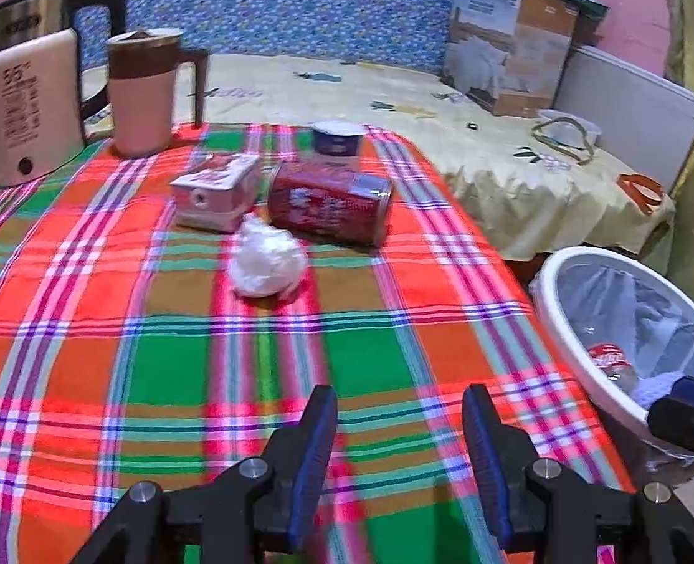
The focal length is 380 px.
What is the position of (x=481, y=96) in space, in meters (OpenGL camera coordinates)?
(0.466, 0.679, -1.213)

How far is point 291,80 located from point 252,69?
0.177 m

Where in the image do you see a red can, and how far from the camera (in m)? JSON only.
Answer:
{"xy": [329, 203], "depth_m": 0.256}

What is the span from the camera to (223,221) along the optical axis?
267 mm

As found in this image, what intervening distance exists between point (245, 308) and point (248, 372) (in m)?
0.045

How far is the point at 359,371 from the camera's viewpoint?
19.6 cm

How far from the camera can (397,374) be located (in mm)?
196

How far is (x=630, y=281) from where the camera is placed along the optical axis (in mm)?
338

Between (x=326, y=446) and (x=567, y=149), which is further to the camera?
(x=567, y=149)

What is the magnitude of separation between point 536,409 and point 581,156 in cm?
102.8

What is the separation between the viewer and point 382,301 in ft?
0.780

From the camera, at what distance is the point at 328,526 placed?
0.131 metres

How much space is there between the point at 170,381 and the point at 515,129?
3.670 feet

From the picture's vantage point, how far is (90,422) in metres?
0.146

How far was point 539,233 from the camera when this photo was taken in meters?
0.741

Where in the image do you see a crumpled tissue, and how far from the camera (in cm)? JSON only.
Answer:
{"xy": [268, 265], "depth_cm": 20.9}

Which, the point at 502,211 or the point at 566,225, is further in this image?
the point at 566,225

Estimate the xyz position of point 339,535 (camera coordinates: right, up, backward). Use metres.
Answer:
(-0.006, -0.099, -0.128)

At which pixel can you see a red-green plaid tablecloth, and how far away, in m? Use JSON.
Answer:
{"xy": [92, 365], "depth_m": 0.170}

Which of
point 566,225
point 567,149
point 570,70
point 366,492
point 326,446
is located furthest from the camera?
point 570,70
